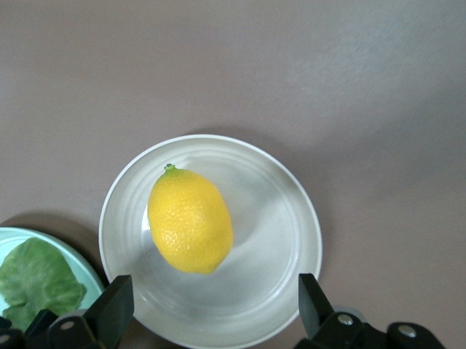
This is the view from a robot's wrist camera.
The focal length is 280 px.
For the lemon, the width is 7.6 cm.
